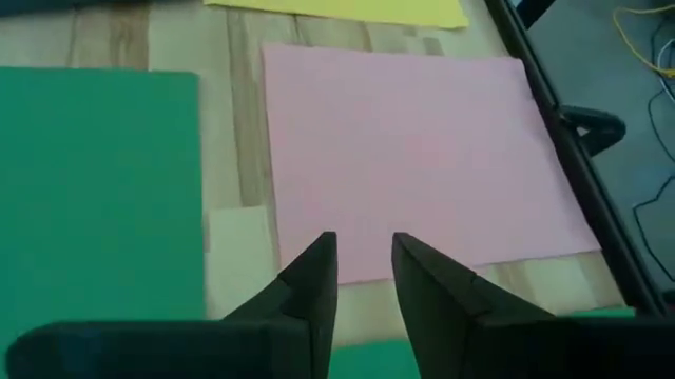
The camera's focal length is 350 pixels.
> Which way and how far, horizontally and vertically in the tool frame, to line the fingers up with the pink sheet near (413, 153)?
6.3 cm to the right / 2.5 cm down.
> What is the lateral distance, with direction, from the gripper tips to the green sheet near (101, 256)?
16.7 cm to the left.
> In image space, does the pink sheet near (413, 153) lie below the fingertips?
No.
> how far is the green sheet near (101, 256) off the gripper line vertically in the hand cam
6.5 cm down.
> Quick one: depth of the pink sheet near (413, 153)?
32.5 cm.
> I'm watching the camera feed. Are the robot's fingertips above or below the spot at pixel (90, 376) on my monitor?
Above.
